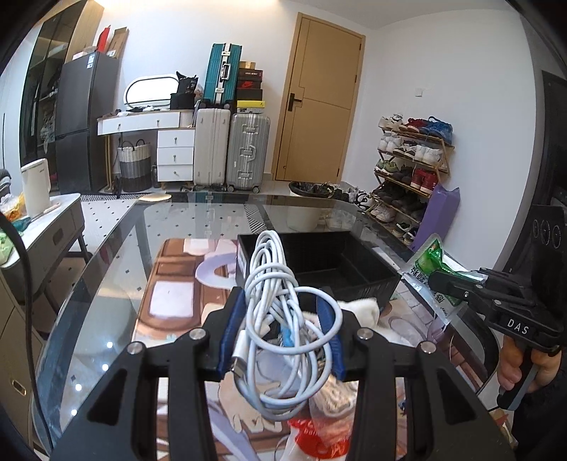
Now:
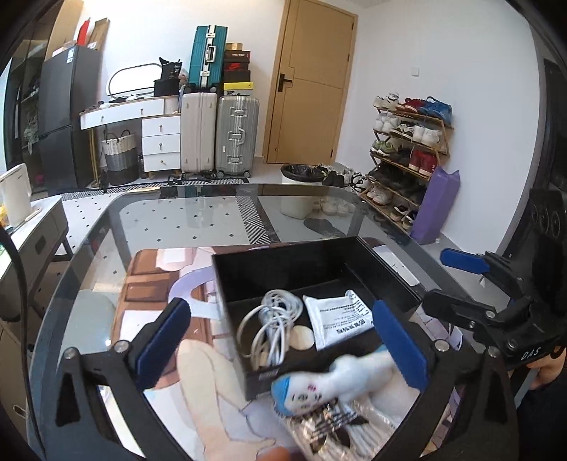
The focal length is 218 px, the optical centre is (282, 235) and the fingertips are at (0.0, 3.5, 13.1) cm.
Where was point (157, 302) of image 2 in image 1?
[185, 276]
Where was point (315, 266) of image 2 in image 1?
[318, 254]
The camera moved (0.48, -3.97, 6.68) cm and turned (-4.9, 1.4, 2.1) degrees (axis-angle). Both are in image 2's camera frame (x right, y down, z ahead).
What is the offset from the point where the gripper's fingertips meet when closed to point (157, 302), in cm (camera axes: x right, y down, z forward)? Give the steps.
Match in image 1: (185, 276)
Lens distortion: too large to triangulate
Depth ~ 21.6 cm
Right of the camera ~ -14.7 cm
Down from the camera ~ 7.8 cm
Offset = (right, down, depth) - fingertips = (-14.7, 7.8, 21.6) - (0.0, 3.5, 13.1) = (-14.7, 4.3, 8.5) cm
Between the fingers? no
